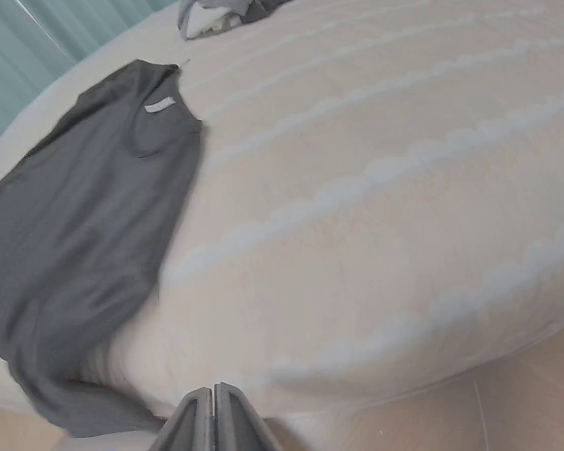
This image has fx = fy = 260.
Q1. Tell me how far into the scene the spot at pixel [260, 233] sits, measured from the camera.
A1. 144 millimetres

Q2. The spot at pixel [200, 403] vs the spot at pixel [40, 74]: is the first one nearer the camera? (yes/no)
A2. yes

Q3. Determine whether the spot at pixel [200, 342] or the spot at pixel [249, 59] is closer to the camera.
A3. the spot at pixel [200, 342]

